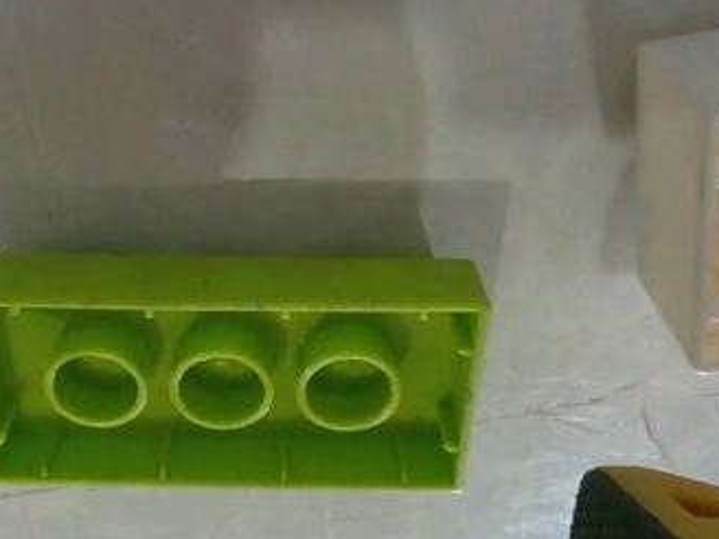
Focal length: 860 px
Report the depth value at the upturned green brick at 224,371.

~11 centimetres.

Report the depth value at the spot at 235,55.

~10 centimetres.

Report the depth value at the spot at 457,82.

~10 centimetres.

Report the depth value at the spot at 47,526.

~14 centimetres.

